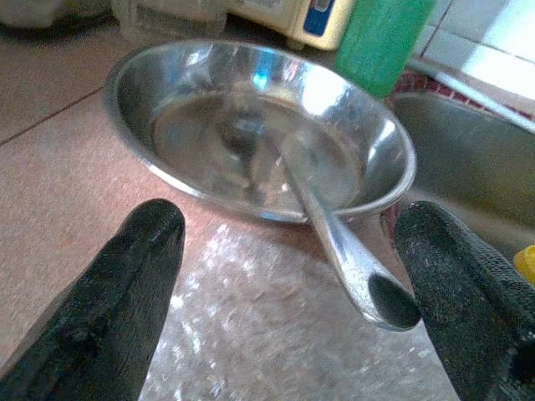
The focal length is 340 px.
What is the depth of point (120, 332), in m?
0.061
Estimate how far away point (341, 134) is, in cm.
21.8
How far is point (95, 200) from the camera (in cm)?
14.7
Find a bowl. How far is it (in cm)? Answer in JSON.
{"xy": [201, 109], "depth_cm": 20.0}
